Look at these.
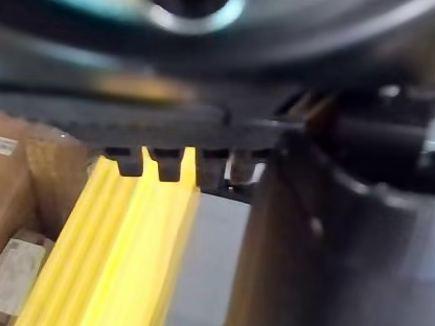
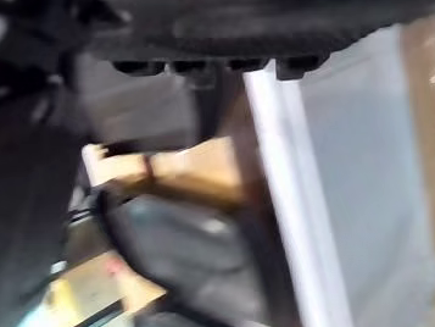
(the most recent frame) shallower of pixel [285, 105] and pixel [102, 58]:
pixel [102, 58]
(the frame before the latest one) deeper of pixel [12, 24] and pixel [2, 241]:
pixel [2, 241]
